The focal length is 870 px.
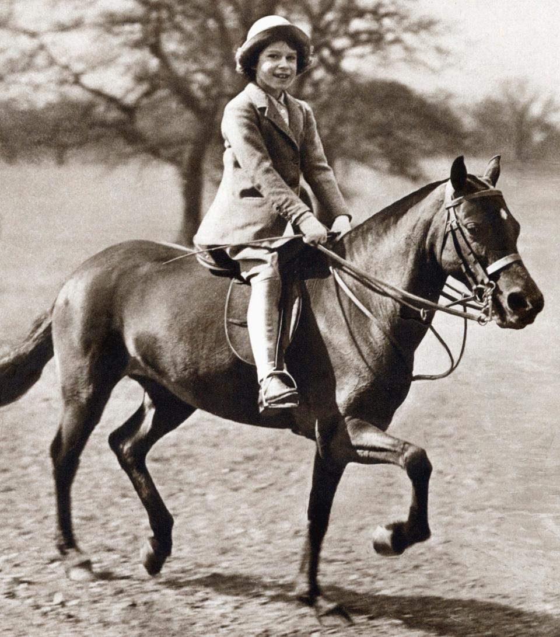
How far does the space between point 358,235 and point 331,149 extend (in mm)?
2223

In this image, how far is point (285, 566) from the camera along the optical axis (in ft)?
15.4

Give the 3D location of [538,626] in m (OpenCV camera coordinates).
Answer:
(1.28, 1.52, 4.31)

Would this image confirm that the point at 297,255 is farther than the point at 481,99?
No

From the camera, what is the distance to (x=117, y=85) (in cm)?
595

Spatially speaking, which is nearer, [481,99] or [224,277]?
[224,277]

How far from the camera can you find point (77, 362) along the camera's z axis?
16.0 feet

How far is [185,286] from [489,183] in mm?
1695

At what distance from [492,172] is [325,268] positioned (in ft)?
3.00

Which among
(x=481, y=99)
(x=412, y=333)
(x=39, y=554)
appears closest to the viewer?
(x=412, y=333)

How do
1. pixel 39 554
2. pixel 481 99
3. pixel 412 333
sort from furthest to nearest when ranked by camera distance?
pixel 481 99, pixel 39 554, pixel 412 333

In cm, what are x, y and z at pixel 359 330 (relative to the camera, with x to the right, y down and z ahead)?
(38, 6, 412)

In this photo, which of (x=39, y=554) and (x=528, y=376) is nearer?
(x=39, y=554)

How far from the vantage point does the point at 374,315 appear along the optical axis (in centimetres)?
410

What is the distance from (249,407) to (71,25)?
2.86m

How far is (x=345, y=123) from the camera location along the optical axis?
6.23m

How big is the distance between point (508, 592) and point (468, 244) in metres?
1.99

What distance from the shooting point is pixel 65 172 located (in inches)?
227

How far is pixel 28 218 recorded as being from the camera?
570cm

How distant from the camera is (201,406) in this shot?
182 inches

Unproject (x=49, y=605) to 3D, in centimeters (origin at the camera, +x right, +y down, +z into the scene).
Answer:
(-117, 145, 441)

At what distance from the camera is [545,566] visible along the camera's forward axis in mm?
4777

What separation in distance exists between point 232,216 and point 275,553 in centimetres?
188
